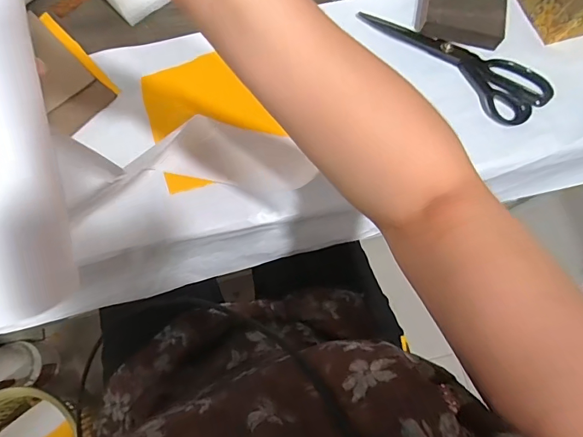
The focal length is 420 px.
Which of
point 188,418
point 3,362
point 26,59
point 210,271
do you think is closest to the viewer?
point 26,59

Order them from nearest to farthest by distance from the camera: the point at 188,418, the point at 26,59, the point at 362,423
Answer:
the point at 26,59, the point at 362,423, the point at 188,418

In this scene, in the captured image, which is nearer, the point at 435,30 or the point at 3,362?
the point at 435,30

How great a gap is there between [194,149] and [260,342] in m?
0.234

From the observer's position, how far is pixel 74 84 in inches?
18.97

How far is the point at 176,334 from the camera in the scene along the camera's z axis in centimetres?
50.8

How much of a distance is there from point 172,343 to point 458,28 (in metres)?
0.525

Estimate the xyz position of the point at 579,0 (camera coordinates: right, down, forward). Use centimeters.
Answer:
(32.9, -25.2, 50.3)

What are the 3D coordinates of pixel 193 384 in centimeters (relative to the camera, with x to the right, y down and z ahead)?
(-11.0, 18.3, 46.3)

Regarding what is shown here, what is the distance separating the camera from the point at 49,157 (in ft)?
0.615

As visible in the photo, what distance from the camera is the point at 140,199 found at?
448 millimetres

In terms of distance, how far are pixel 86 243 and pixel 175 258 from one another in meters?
0.100

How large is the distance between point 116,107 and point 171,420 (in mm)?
359

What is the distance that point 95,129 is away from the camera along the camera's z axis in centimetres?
45.9

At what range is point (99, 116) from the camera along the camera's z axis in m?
0.469

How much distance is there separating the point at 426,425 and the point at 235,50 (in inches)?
8.62

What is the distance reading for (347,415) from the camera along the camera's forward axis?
238mm

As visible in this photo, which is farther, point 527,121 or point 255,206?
point 527,121

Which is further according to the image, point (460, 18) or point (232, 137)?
point (460, 18)

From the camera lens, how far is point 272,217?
0.464 meters

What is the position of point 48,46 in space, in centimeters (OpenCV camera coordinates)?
(-30.4, -21.5, 49.1)

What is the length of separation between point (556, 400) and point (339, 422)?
0.103 m

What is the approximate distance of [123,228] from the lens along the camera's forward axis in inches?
17.06
